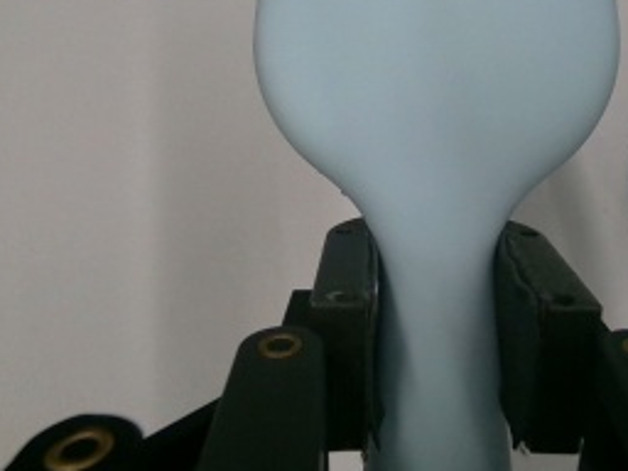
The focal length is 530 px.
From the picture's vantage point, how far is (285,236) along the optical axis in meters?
0.217

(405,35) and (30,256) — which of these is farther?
(30,256)

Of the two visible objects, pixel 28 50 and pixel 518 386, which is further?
pixel 28 50

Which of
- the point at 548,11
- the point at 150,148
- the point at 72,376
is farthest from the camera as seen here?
the point at 150,148

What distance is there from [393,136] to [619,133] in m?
0.204

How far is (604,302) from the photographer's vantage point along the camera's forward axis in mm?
208

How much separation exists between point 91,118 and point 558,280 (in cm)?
21.0

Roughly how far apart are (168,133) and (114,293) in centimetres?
6.9

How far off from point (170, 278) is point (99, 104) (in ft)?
0.272

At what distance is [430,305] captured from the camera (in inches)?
3.20

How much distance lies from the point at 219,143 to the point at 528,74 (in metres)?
0.170

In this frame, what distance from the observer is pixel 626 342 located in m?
0.067

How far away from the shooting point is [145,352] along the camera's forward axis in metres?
0.205

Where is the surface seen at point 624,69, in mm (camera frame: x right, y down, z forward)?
(151, -81, 241)

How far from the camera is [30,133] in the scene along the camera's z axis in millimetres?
230

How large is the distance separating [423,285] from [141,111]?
186mm

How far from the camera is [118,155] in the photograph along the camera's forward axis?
0.227 meters

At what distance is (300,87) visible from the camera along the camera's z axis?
0.080m

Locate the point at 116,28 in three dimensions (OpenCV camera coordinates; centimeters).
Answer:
(-8.7, -9.2, 24.5)

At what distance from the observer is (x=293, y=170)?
225mm

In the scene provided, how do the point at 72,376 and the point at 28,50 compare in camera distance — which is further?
the point at 28,50

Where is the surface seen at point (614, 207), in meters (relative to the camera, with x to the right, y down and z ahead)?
(0.133, -0.012, 0.221)

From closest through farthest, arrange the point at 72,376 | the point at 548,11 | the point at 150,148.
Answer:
the point at 548,11 < the point at 72,376 < the point at 150,148
